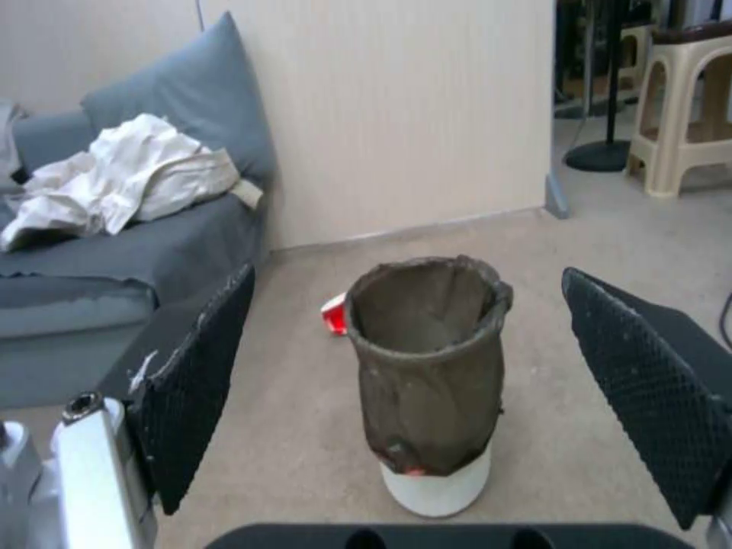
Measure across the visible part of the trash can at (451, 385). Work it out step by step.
Physical span ≈ 21.1 cm
Edges: (360, 391), (502, 382)
Span in pixels = √((502 − 360)² + (391 − 382)²) = 142 px
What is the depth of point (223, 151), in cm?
125.9
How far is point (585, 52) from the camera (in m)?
2.826
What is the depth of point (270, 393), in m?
0.915
